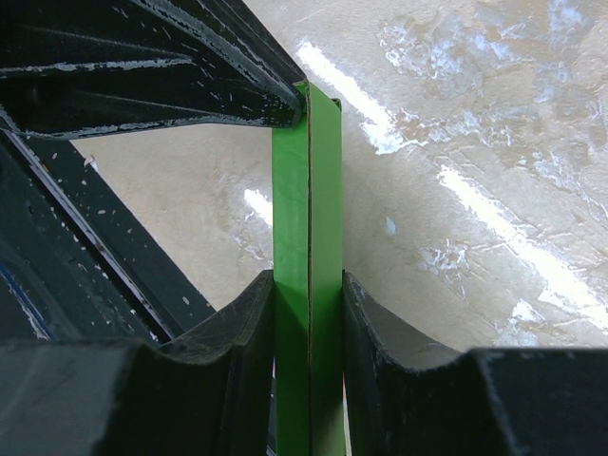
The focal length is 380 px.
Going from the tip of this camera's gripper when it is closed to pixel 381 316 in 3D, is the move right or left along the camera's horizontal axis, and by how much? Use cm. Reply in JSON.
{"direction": "right", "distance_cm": 1.9}

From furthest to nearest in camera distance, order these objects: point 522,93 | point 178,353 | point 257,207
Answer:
point 257,207, point 522,93, point 178,353

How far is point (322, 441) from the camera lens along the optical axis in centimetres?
11.4

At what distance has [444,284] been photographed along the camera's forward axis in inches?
7.54

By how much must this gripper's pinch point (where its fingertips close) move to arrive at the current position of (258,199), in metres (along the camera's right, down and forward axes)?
(-0.029, -0.038, 0.070)

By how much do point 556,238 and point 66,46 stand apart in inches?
8.02

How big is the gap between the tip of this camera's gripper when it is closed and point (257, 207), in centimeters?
8.3

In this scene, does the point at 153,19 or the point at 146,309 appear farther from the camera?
the point at 146,309

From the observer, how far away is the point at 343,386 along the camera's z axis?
4.92 inches

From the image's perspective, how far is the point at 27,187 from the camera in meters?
0.27

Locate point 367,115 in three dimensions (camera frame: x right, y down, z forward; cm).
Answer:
(3.0, -6.4, 20.3)

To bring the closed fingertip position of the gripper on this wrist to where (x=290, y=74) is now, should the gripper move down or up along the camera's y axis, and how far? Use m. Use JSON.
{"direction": "up", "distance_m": 0.066}

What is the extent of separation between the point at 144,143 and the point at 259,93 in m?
0.16

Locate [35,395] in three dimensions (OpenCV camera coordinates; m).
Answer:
(-0.023, 0.014, 0.031)

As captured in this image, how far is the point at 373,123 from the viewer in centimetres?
20.2

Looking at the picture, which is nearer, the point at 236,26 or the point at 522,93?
the point at 236,26

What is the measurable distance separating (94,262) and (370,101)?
0.672 ft

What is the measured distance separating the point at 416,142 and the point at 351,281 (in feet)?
0.34

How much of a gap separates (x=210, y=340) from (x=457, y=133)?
0.17 m

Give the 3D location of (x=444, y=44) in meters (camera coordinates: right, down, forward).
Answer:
(0.069, -0.099, 0.193)

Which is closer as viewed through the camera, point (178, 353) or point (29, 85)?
point (178, 353)

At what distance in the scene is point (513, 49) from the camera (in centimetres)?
18.4

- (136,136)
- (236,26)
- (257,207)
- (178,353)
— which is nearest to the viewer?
(178,353)

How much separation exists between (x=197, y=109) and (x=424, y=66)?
5.32 inches

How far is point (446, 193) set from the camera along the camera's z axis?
0.19 metres

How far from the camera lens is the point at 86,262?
249mm

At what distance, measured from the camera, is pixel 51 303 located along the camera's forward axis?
0.25m
